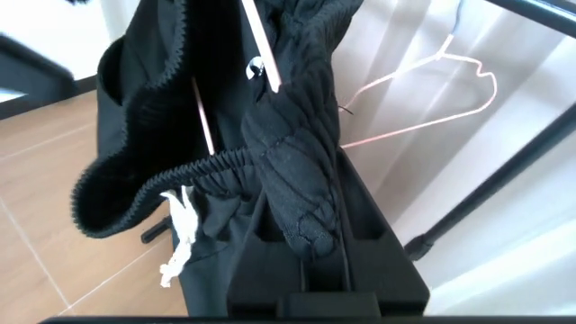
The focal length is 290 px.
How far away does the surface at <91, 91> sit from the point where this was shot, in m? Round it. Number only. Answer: 1.8
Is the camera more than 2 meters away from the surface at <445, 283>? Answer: No
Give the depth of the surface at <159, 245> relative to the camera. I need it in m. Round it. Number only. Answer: 1.3
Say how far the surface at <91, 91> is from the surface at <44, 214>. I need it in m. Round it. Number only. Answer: 0.9
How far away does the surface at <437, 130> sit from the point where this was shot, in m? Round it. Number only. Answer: 0.7
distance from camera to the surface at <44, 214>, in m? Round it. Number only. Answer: 1.3
